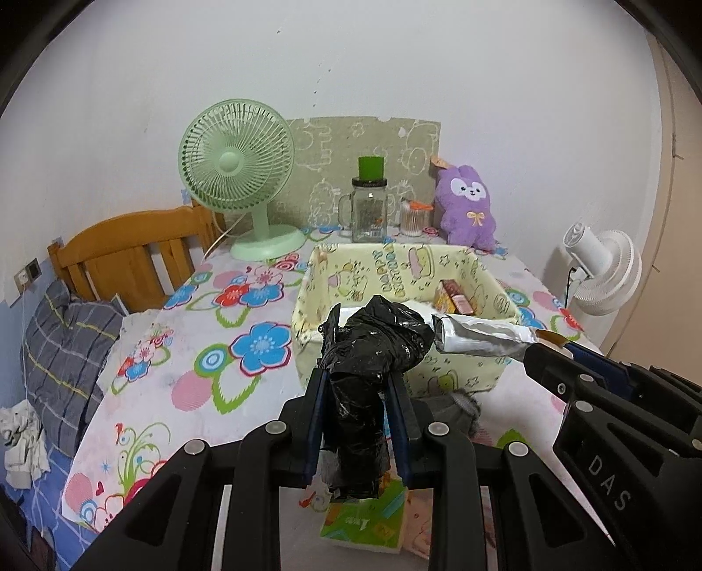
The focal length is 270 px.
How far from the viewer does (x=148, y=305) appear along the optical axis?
0.747m

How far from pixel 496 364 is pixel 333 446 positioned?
7.40 inches

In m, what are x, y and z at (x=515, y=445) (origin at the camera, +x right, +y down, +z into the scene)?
(0.049, 0.042, 0.064)

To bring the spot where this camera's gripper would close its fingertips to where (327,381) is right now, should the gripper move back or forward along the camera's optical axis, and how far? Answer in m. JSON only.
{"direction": "back", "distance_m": 0.025}

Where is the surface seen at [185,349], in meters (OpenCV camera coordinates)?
(-0.224, 0.056, 0.308)

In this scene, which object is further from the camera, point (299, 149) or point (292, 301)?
point (299, 149)

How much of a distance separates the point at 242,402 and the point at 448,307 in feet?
0.807

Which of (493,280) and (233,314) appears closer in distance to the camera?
(493,280)

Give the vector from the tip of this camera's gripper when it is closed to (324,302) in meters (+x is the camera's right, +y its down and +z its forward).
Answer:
(-0.033, -0.040, 0.183)

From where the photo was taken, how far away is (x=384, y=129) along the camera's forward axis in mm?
530

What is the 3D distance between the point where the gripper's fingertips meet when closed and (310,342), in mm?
69

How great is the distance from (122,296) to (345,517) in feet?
3.385

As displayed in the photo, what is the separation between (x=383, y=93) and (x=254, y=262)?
0.483 m

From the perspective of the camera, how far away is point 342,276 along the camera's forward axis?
32.9cm

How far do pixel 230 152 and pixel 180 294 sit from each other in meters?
0.262

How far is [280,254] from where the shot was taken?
52.5cm

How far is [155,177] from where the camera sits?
535mm

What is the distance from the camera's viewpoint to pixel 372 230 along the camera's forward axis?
20.66 inches

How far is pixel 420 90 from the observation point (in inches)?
18.37

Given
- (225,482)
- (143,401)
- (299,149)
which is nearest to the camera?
(225,482)

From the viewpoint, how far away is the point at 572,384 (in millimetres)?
81

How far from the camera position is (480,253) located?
53.8 cm

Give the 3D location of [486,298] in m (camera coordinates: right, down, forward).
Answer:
(0.136, -0.008, 0.253)

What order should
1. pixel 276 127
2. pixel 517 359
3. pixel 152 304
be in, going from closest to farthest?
pixel 517 359 → pixel 276 127 → pixel 152 304

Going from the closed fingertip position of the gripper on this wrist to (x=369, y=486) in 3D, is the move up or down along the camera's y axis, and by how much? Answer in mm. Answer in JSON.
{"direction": "down", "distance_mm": 41}

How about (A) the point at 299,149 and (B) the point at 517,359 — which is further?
(A) the point at 299,149

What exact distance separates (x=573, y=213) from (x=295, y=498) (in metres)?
0.999
